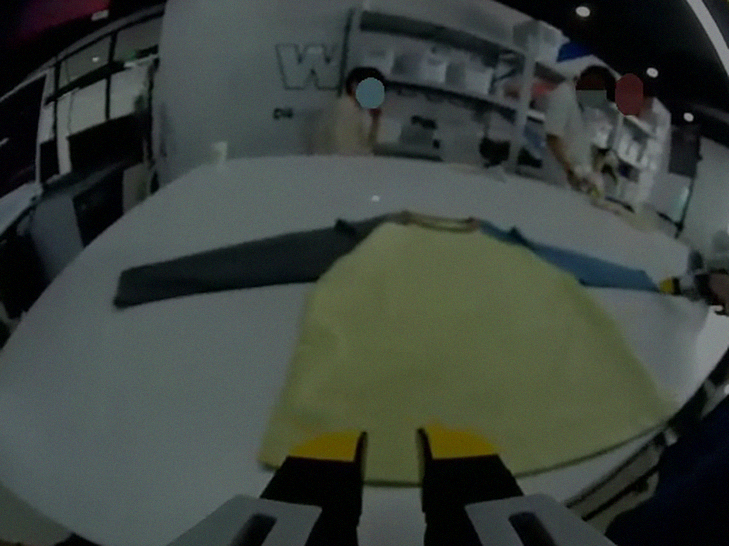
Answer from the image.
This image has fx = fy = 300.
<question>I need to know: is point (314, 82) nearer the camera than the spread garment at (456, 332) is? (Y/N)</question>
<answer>N</answer>
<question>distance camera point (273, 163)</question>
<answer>Around 37.7 in</answer>
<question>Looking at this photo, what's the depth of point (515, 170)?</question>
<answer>Around 94.9 in</answer>
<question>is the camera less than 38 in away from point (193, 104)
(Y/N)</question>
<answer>N</answer>
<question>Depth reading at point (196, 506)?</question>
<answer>Around 4.4 in</answer>
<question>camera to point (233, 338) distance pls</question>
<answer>Around 9.4 in</answer>
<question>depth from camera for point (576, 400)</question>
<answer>Around 7.5 in</answer>
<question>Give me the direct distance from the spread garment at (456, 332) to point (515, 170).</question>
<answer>Around 106.7 in</answer>
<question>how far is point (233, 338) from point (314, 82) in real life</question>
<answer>Around 111.9 in</answer>
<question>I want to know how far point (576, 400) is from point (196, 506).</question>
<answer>Around 11.5 in</answer>
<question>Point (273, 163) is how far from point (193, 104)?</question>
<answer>Around 81.6 in</answer>
